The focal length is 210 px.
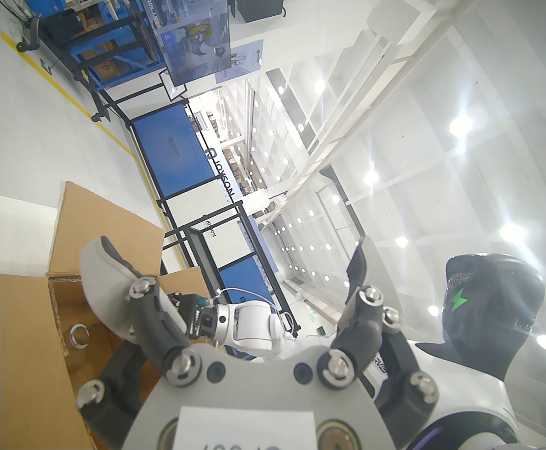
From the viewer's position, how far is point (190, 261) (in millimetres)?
3233

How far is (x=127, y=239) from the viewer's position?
0.367 meters

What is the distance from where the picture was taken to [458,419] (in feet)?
0.894

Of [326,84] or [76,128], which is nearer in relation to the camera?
[76,128]

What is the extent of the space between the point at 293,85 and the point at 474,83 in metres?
3.389

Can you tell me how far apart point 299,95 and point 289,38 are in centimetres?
156.4

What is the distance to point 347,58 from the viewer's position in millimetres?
4135

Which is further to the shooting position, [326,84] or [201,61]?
[326,84]

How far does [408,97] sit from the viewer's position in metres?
4.088

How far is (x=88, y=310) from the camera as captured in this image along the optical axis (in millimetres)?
428

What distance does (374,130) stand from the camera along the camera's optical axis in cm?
454.8

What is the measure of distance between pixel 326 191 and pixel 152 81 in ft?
15.376

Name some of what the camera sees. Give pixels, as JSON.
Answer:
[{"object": "metal ring", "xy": [79, 334]}]

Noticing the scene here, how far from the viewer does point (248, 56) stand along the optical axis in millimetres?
3202

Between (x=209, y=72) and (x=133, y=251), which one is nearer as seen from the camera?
(x=133, y=251)

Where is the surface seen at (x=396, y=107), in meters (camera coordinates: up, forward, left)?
(2.638, 4.256, -2.955)

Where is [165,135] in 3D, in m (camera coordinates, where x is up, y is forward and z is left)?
(1.541, 3.317, 1.575)

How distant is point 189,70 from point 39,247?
9.319 ft
